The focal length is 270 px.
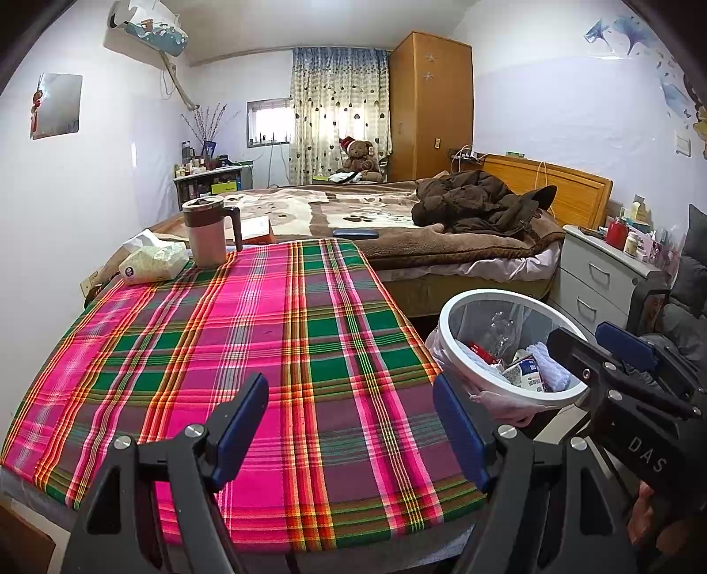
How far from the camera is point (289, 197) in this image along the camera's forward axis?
1.481 m

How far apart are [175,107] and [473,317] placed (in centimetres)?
293.2

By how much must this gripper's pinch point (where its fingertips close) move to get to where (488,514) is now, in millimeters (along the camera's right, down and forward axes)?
(32, 13, -88)

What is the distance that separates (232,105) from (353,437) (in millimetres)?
3090

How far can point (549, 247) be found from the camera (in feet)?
2.572

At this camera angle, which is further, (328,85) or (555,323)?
(328,85)

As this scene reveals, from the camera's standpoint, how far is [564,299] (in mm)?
779

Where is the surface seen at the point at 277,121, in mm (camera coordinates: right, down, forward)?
(-731, -1895, 2264)

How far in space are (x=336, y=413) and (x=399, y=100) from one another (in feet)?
8.788

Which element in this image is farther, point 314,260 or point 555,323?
point 314,260

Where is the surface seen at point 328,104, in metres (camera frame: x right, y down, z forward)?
(-0.199, -2.016, 2.183)

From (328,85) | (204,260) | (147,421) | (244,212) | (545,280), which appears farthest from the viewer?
(328,85)

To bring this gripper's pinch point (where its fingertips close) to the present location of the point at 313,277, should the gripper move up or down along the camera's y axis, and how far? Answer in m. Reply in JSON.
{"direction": "up", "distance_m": 0.081}

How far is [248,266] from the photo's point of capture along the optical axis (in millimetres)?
489

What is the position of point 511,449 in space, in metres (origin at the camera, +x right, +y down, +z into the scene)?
(0.049, 0.043, 0.062)

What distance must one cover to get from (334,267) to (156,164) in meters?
2.246

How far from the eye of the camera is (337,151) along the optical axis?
8.086ft

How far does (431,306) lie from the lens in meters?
0.827

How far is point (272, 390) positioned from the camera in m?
0.241

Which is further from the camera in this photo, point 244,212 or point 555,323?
point 244,212

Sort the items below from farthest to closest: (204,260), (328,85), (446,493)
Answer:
1. (328,85)
2. (204,260)
3. (446,493)

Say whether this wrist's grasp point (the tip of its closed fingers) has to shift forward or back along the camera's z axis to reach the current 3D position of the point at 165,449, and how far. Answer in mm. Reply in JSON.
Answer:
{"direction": "back", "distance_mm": 69}

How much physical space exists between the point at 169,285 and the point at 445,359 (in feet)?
1.528

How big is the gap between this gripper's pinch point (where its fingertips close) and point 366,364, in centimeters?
14.4

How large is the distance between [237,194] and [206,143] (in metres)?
1.217

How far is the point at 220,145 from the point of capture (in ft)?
7.364

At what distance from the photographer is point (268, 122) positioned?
7.406ft
